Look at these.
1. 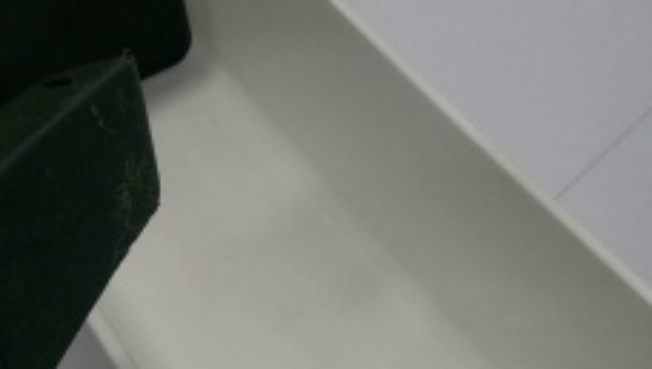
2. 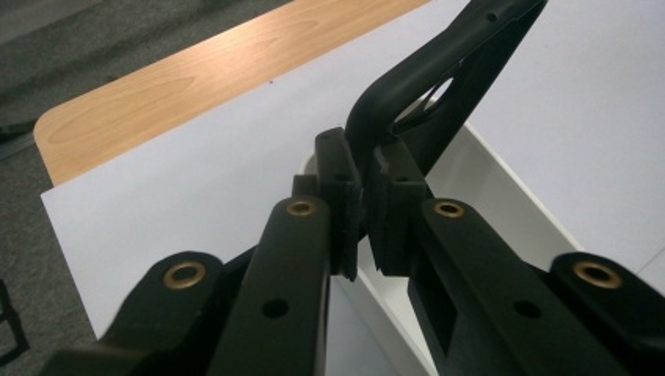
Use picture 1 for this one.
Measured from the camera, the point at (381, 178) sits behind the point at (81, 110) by 125 millimeters.
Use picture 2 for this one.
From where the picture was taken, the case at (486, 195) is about 194 millimeters away.
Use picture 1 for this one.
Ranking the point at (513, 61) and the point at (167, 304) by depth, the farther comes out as the point at (513, 61).
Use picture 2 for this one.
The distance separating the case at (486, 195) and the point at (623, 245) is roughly 153 millimeters.
